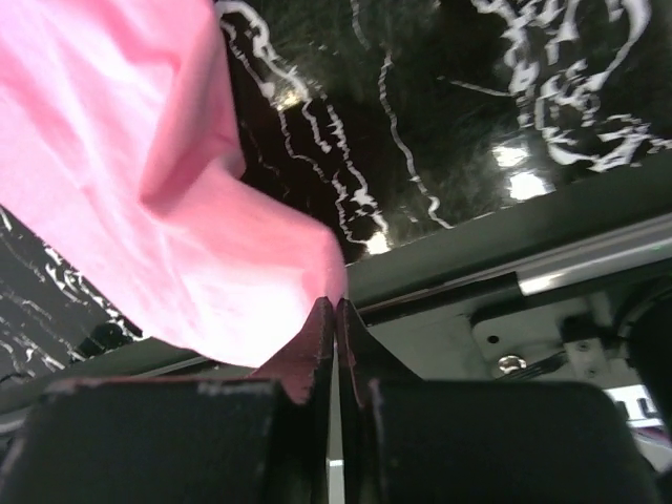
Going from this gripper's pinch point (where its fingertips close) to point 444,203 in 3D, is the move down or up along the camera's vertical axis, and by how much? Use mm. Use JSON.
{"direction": "up", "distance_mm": 46}

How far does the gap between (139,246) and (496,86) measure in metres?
0.211

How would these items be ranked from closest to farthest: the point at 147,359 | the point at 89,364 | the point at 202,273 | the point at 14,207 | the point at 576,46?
1. the point at 576,46
2. the point at 202,273
3. the point at 14,207
4. the point at 147,359
5. the point at 89,364

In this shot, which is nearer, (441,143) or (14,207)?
(441,143)

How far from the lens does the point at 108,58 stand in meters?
0.198

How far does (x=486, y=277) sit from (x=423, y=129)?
0.091 meters

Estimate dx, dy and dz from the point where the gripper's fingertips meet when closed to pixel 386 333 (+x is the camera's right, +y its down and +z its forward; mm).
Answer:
(31, 28, 106)

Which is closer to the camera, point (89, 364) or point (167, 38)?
point (167, 38)

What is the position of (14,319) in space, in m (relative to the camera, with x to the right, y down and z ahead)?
(-0.281, 0.054, 0.350)

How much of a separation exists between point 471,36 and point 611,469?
0.568 ft

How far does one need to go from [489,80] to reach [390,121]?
45 mm

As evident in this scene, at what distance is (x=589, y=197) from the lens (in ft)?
0.627

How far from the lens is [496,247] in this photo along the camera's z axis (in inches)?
8.37

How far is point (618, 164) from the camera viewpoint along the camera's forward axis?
0.579 feet

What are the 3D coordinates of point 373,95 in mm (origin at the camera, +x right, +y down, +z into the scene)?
(15, -73, 185)

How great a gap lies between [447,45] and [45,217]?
268 mm

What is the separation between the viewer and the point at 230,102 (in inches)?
7.84

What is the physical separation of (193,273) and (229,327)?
37mm

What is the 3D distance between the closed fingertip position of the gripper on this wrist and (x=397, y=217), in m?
0.082

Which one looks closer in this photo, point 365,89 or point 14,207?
point 365,89

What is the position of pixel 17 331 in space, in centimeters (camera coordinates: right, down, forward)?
(-28.5, 6.6, 35.8)

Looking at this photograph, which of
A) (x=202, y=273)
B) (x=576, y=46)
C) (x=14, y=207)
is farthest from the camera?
(x=14, y=207)

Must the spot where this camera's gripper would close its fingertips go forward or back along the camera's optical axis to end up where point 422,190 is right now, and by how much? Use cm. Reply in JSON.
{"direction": "forward", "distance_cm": 5.4}

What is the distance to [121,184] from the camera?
0.747ft

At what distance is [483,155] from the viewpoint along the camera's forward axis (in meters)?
0.188

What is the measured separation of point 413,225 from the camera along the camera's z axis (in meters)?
0.214

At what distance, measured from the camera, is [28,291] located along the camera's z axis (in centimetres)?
32.3
